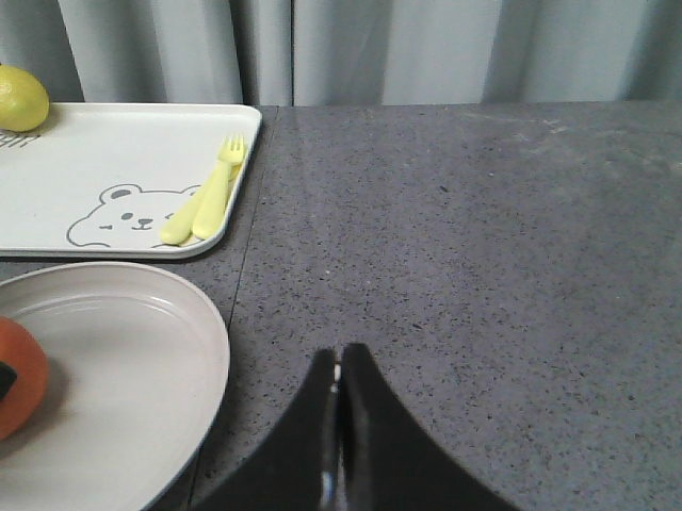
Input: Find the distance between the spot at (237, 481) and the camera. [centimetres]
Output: roughly 6.7 centimeters
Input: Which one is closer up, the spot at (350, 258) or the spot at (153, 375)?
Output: the spot at (153, 375)
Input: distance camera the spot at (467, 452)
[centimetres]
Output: roughly 27.5 centimeters
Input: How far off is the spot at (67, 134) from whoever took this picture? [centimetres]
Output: roughly 56.1 centimeters
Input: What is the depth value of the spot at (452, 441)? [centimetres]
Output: roughly 28.0 centimeters
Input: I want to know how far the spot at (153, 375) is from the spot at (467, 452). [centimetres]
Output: roughly 18.3 centimeters
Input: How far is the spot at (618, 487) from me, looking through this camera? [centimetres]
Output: roughly 26.1 centimeters
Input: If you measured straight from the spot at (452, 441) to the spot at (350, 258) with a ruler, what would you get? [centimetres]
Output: roughly 16.2 centimeters
